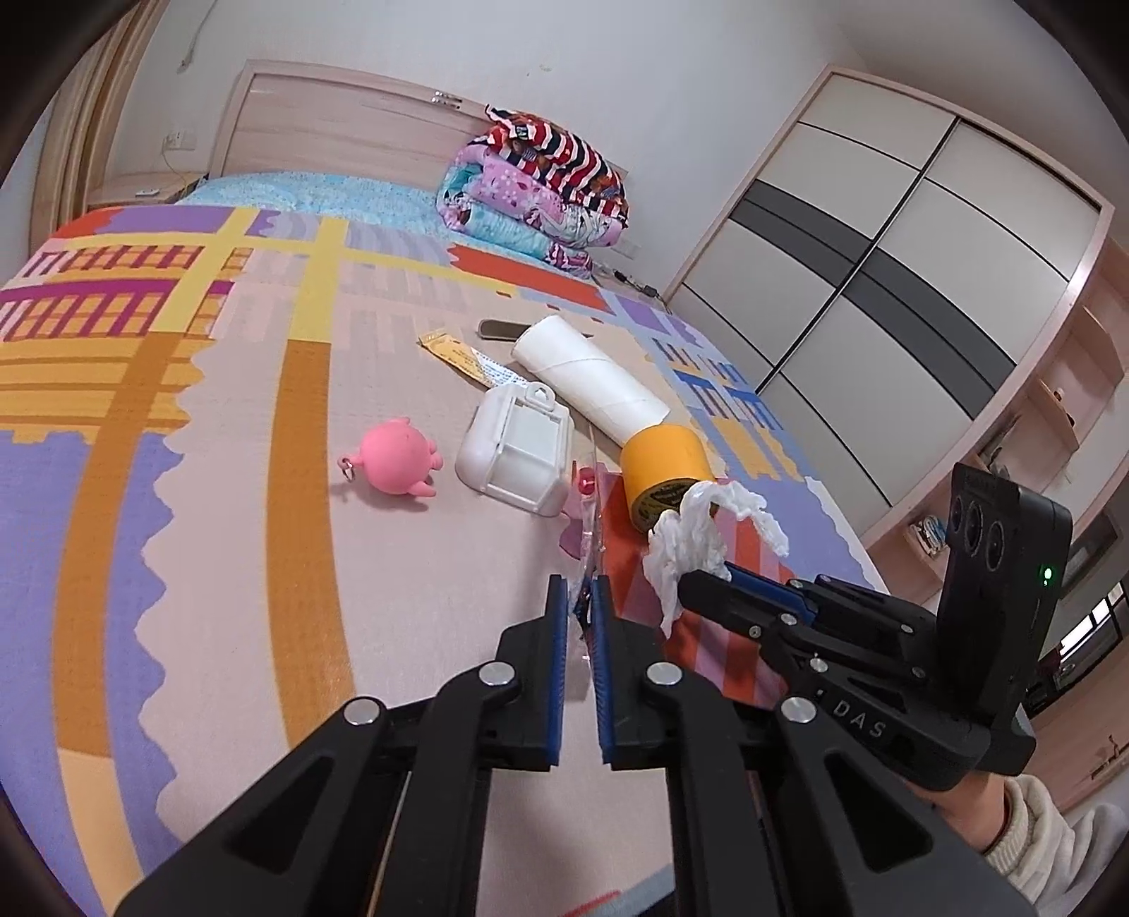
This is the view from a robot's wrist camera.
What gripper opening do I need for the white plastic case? 0.050 m
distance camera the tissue 0.169 m
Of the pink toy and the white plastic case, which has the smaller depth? the pink toy
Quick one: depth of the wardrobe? 1.351 m
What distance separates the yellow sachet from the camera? 0.240 m
